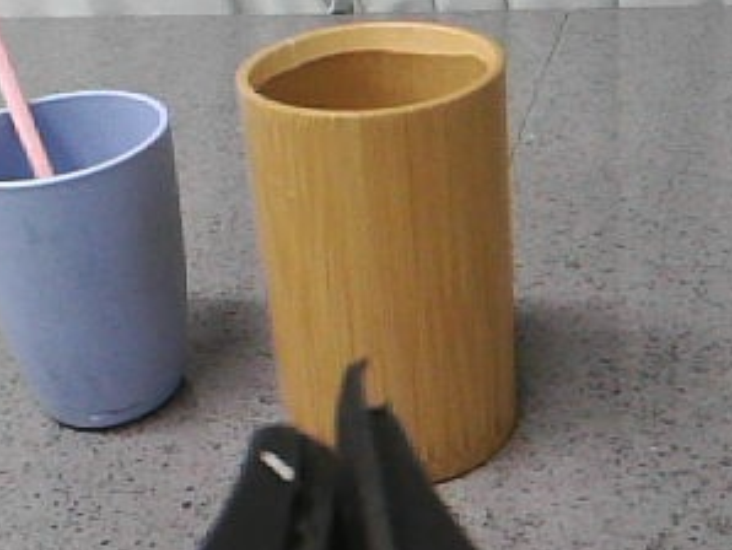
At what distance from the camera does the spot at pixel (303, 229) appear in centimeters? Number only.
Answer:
35.6
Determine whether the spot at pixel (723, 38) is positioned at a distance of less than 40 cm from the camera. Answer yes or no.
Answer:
no
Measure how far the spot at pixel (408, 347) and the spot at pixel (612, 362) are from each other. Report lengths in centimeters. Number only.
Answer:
10.9
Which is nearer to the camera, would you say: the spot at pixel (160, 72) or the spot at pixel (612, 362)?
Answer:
spot at pixel (612, 362)
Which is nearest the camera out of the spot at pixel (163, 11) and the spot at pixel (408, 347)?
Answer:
spot at pixel (408, 347)
